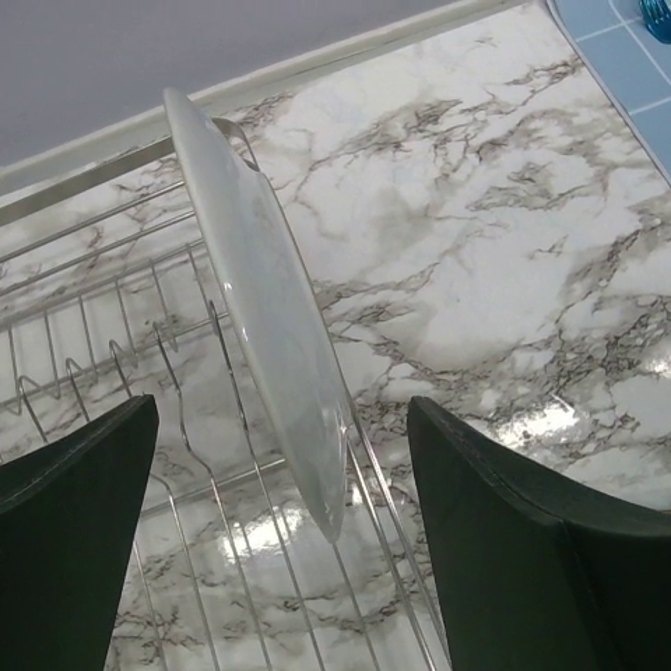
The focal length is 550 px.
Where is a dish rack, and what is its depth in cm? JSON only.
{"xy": [69, 308], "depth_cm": 42.0}
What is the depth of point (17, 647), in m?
0.08
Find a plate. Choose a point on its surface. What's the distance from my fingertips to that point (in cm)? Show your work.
Where the fingertips would meet: pixel (280, 411), depth ≈ 14.9 cm
Plate: pixel (255, 259), depth ≈ 17.7 cm
Forward = object depth - fingertip depth = 17.7 - 14.9 = 2.8 cm
Right of the fingertips ≈ -0.9 cm
Down from the fingertips ≈ -4.6 cm
Straight-line distance = sqrt(forward^2 + right^2 + down^2) = sqrt(2.8^2 + (-0.9)^2 + (-4.6)^2) = 5.5 cm
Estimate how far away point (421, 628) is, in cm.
32.9
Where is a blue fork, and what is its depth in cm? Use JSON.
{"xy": [661, 24], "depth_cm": 44.5}
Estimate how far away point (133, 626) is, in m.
0.34
